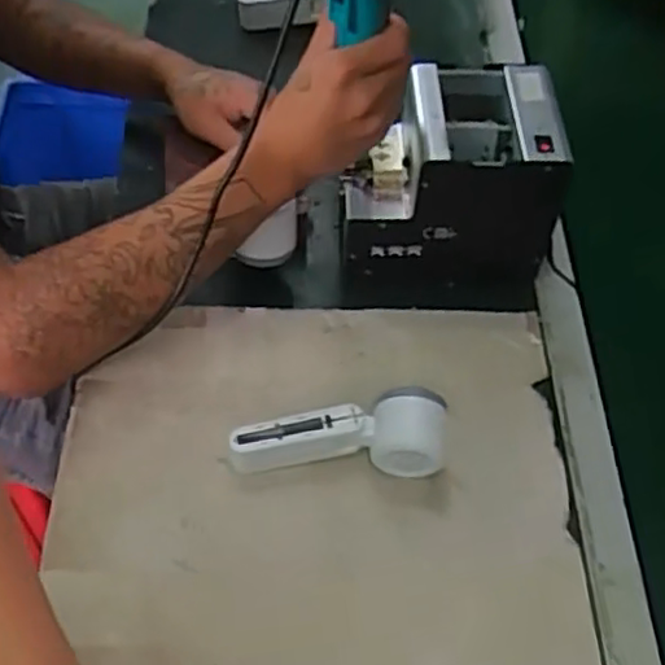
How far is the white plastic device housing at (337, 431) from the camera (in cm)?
62.2
